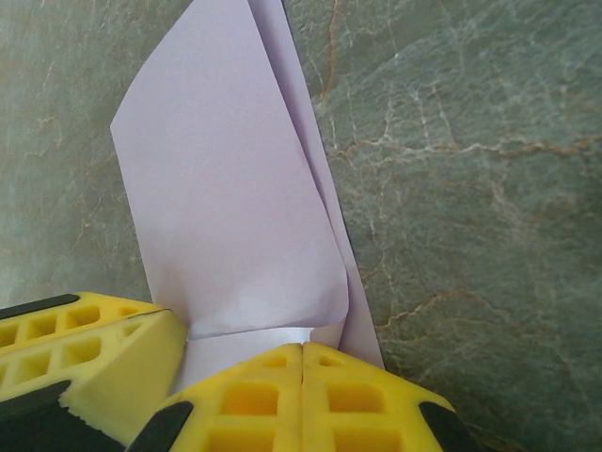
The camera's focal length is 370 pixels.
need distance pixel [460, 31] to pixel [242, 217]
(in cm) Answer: 7.4
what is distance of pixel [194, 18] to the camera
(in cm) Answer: 12.9
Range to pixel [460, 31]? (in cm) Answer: 6.9
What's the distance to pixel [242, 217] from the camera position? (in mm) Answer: 112
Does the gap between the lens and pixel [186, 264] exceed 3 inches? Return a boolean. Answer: true
